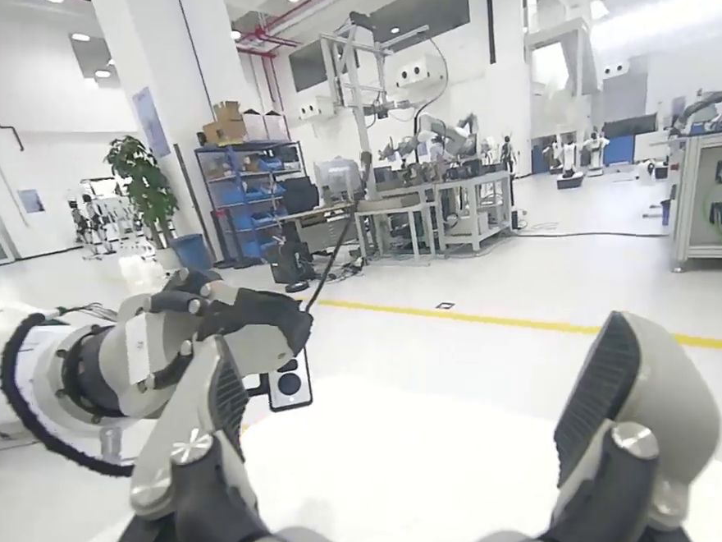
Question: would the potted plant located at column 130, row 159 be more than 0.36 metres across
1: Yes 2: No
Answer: 1

